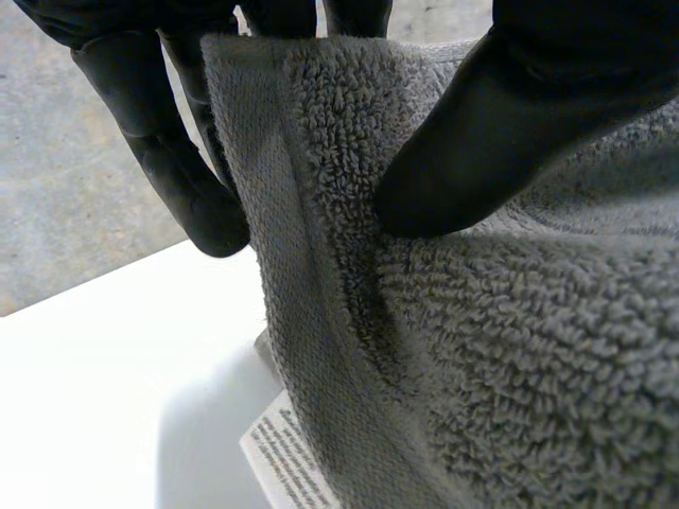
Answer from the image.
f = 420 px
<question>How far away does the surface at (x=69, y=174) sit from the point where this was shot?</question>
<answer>17.6in</answer>
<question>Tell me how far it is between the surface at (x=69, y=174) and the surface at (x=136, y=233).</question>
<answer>3.6in</answer>
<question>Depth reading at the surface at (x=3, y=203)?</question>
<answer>16.9in</answer>
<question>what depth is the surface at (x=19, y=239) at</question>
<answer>17.4in</answer>
